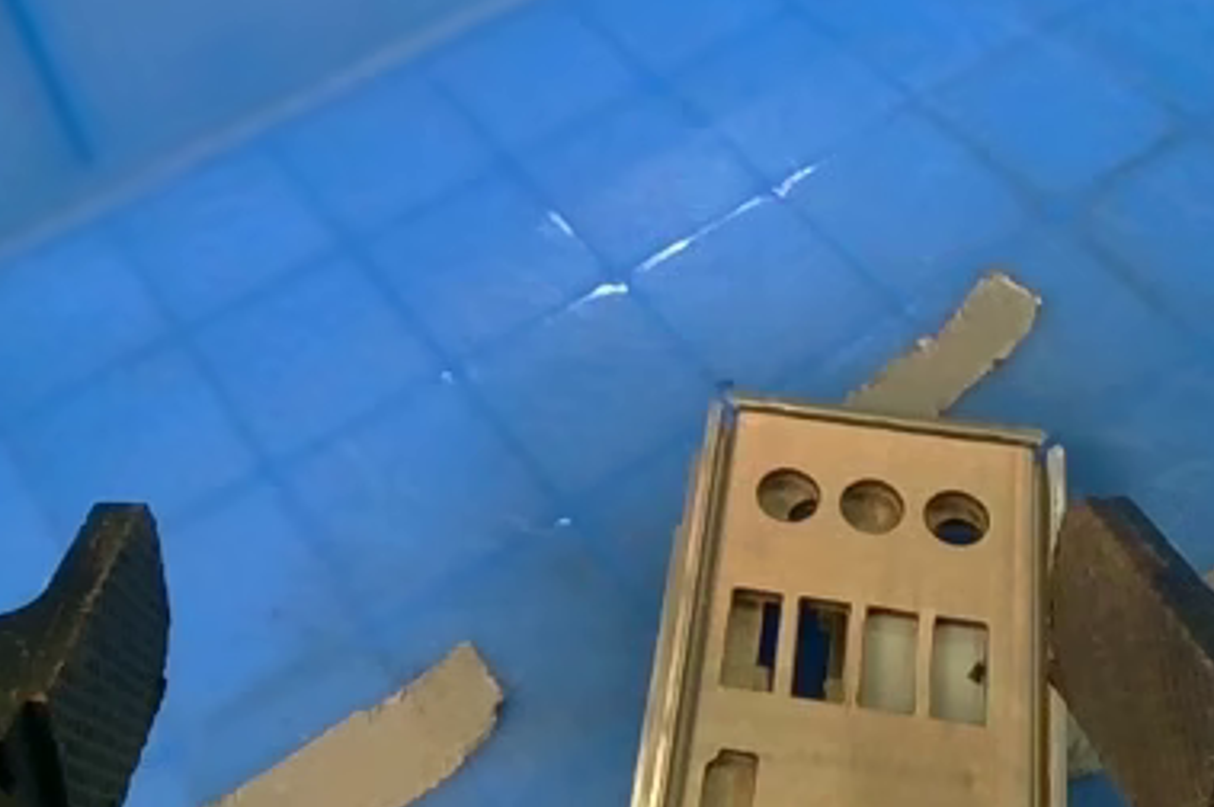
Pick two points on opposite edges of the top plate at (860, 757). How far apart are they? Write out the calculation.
Real size ~ 5.0 cm
Edge pixels: (641, 752), (1061, 768)
Size in pixels = sqrt((1061 - 641)**2 + (768 - 752)**2) = 420 px
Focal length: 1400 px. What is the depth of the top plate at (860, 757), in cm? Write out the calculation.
Distance from the camera = focal length * real size / size in pixels = 1400 * 5.0 / 420 = 16.7 cm
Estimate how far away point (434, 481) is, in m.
0.22
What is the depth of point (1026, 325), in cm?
22.0
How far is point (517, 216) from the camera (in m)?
0.24
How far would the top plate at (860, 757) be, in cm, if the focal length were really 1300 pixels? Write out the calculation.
Distance from the camera = focal length * real size / size in pixels = 1300 * 5.0 / 420 = 15.5 cm
